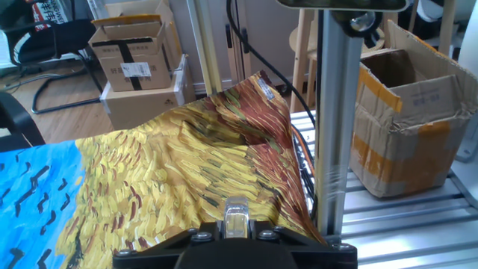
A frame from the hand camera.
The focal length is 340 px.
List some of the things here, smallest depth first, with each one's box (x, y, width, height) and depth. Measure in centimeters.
open cardboard box: [350, 22, 128, 175], 43.9 cm
painted yellow cloth: [55, 72, 262, 196], 59.6 cm
black office chair: [0, 92, 45, 60], 123.4 cm
wooden stool: [289, 9, 96, 104], 133.8 cm
open cardboard box: [89, 22, 83, 69], 162.0 cm
black office chair: [0, 0, 102, 114], 216.1 cm

